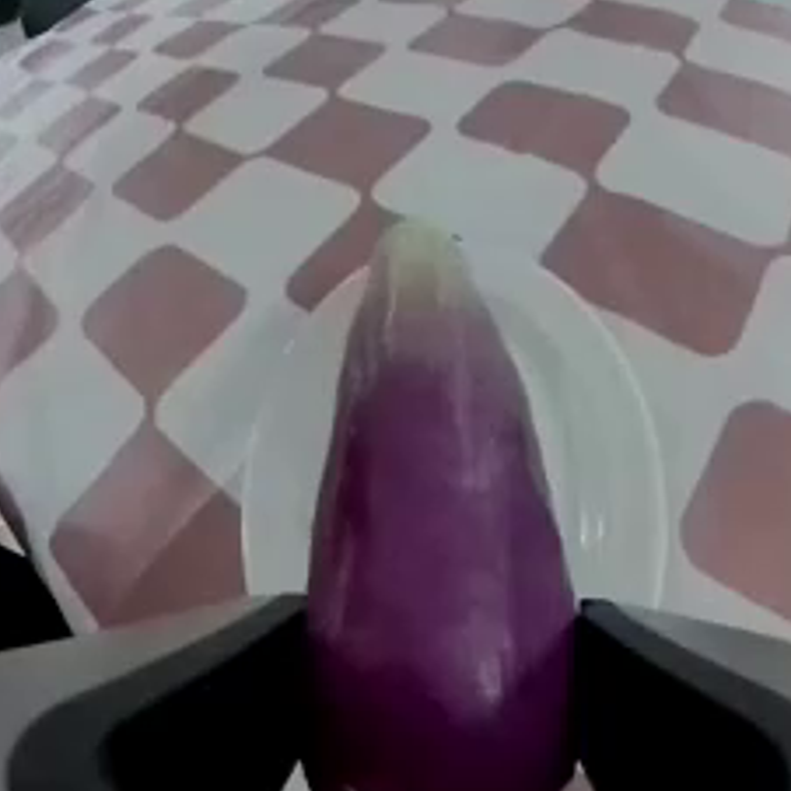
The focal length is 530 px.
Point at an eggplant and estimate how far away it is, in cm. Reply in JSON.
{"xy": [435, 750], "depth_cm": 7.5}
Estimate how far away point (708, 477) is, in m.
0.158
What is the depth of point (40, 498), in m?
0.183
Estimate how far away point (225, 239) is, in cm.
25.3
